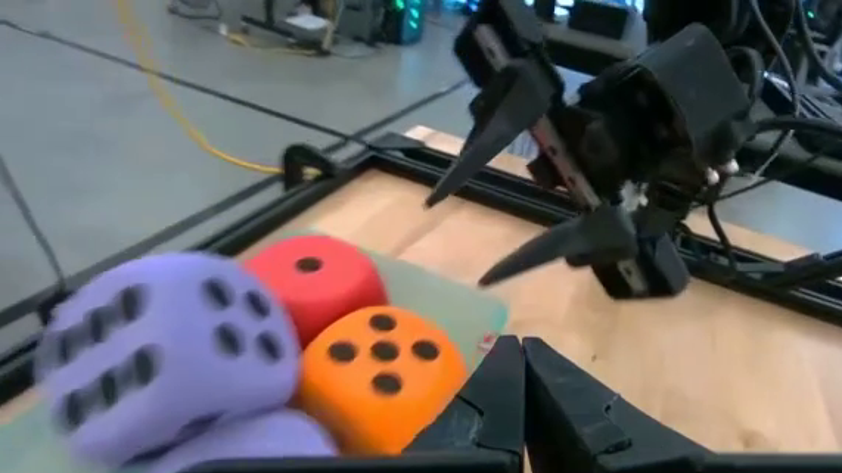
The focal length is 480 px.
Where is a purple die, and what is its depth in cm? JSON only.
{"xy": [168, 354], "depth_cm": 19.0}
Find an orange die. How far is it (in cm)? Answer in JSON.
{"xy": [381, 361], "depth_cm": 26.1}
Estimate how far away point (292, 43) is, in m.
3.708
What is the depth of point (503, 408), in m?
0.072
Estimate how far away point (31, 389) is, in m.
0.301
